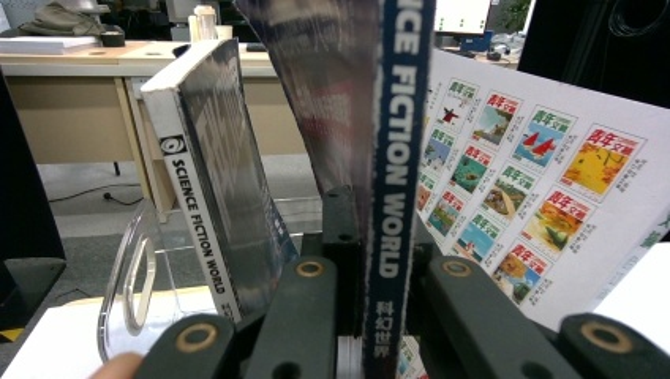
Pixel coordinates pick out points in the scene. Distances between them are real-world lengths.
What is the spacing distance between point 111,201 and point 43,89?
672 mm

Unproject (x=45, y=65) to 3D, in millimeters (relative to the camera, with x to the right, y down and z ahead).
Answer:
(-1000, -432, 1179)

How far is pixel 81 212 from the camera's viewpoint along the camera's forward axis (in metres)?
1.639

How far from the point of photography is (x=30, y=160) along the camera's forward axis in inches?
38.60

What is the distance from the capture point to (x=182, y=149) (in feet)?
0.279

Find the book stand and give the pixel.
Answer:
(135, 277)

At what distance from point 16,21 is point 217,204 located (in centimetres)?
451.3

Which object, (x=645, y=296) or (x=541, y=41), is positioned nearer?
(x=645, y=296)

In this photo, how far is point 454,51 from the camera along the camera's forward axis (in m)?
1.723

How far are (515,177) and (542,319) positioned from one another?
80 mm

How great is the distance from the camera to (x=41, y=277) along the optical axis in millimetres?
1240

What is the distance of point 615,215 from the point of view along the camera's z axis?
0.520 feet

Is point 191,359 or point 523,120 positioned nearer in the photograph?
point 191,359

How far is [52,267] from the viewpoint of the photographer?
128.6 cm

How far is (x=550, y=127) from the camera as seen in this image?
190 mm

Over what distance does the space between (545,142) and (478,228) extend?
64 millimetres

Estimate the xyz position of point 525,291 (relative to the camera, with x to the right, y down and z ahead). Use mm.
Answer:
(106, 56, 187)

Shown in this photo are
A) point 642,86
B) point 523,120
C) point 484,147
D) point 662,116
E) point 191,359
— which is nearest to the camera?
point 191,359
